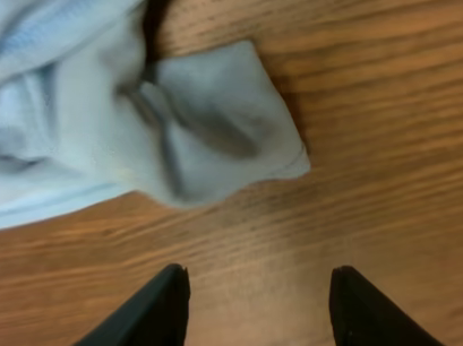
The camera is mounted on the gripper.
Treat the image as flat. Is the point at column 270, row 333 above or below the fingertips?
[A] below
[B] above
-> A
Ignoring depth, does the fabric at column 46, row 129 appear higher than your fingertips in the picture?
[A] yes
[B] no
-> A
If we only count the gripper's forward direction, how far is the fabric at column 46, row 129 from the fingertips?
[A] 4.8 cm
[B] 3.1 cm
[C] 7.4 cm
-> C
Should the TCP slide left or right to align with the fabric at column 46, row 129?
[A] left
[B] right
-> A
